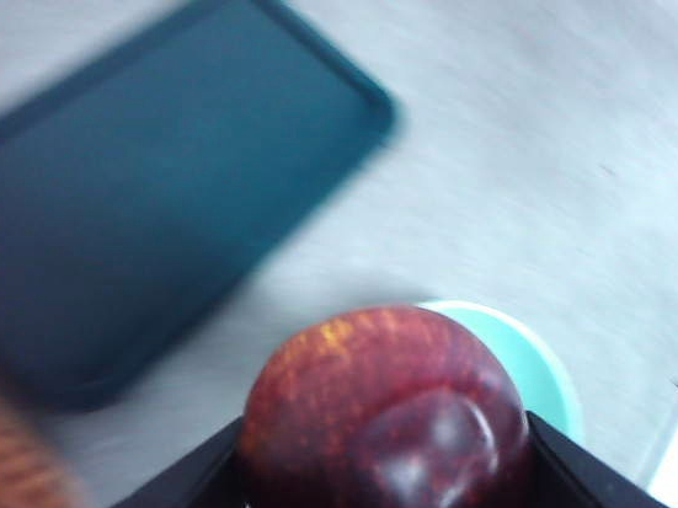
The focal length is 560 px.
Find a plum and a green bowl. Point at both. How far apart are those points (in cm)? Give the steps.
Plum: at (385, 449), depth ≈ 9.1 cm
Green bowl: at (544, 369), depth ≈ 29.0 cm
Gap across the image ≈ 8.2 cm
Depth gap = 29.0 - 9.1 = 19.9 cm
Total distance = sqrt(gap across the image^2 + depth gap^2) = sqrt(8.2^2 + 19.9^2) = 21.5 cm
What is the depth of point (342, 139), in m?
0.357
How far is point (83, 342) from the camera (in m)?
0.278
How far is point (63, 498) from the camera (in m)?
0.210
